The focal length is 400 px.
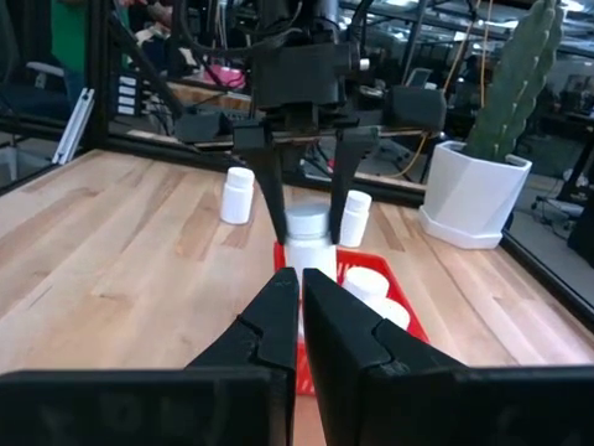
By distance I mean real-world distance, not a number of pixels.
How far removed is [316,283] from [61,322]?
0.987 ft

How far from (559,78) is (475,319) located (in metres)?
4.350

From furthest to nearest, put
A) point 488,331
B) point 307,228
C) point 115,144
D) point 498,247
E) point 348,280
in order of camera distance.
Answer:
point 115,144, point 498,247, point 488,331, point 348,280, point 307,228

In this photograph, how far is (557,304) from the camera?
1.730 ft

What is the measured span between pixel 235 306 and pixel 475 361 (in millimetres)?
231

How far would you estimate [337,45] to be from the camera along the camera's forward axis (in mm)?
249

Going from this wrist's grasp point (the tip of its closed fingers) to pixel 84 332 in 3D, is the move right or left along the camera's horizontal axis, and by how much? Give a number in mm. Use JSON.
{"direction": "left", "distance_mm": 172}

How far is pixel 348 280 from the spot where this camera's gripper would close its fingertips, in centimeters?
21.5

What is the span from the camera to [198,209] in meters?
0.570

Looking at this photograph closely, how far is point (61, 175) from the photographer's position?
578mm

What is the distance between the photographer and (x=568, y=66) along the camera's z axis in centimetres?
388.2

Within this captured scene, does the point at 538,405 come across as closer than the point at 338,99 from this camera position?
Yes

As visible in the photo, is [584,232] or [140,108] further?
[584,232]

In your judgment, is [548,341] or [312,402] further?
[548,341]

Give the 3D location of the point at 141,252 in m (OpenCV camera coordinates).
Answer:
(-0.172, 0.032, 0.436)

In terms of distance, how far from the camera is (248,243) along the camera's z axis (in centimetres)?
50.9

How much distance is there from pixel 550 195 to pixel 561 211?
0.274 metres

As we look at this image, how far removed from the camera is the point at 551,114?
376.3cm

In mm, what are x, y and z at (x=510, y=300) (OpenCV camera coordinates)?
(262, 95, 513)

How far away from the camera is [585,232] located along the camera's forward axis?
3.138 m

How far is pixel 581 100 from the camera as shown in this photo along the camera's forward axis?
374.7 centimetres

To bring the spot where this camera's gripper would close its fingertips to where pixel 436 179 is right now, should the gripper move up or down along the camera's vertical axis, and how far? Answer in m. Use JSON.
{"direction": "up", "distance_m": 0.087}

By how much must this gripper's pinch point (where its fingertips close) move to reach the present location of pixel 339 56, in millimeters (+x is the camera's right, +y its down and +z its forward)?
(23, -121, 141)

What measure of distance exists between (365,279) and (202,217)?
0.300 m

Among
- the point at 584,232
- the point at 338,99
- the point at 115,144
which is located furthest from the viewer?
the point at 584,232

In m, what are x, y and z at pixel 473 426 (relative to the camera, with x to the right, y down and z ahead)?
(0.016, 0.019, 0.038)

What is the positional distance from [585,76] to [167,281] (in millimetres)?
4563
